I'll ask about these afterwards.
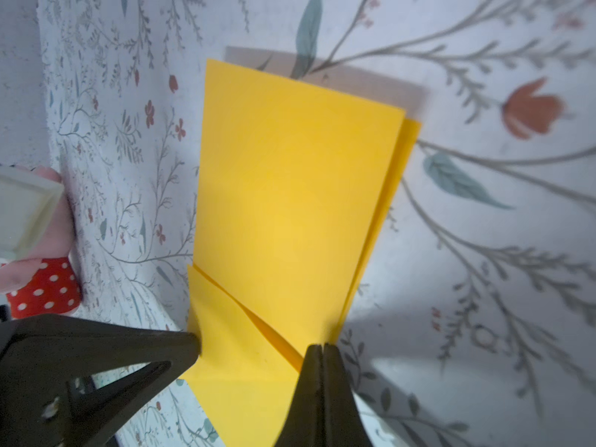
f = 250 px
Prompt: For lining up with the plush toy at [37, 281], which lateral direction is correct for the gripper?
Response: left

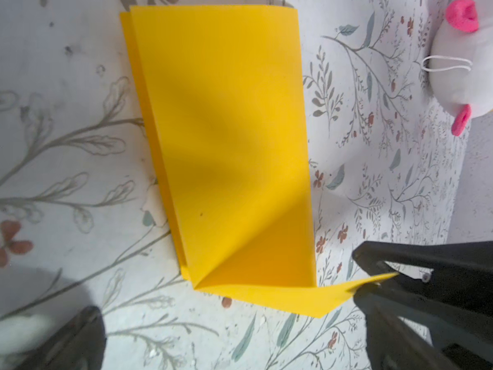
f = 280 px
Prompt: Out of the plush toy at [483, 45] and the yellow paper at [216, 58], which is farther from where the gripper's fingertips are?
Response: the plush toy

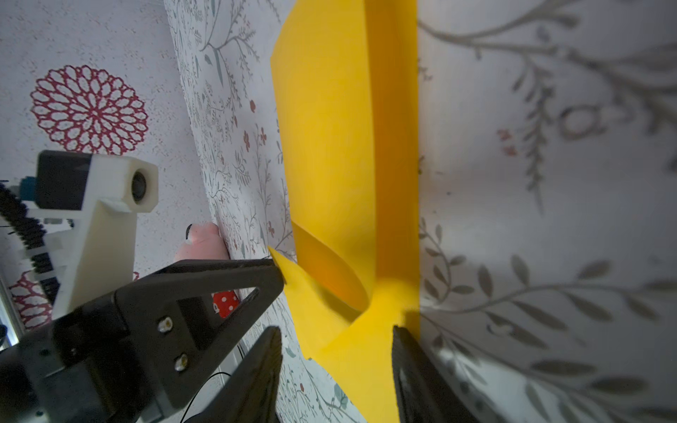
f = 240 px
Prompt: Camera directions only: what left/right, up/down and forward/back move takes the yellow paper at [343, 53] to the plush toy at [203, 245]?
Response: left by 23.4cm / down by 11.5cm / forward by 32.5cm

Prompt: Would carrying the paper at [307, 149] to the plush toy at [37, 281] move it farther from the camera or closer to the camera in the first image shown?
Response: farther

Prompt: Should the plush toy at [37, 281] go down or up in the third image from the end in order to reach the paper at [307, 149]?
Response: up

